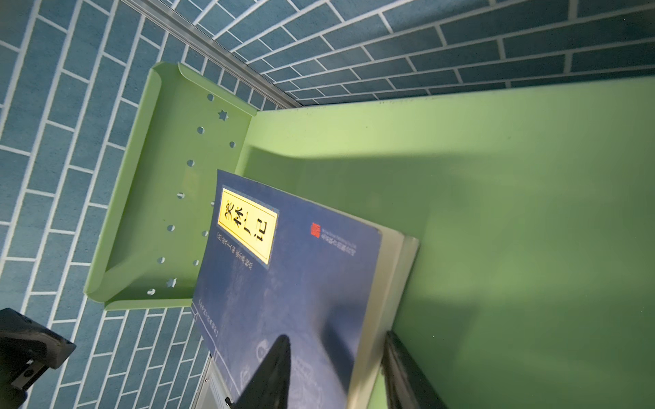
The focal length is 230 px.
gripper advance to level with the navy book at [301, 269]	1 inch
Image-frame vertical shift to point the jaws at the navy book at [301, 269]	Up
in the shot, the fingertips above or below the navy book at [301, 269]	Below
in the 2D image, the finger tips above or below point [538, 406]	Above
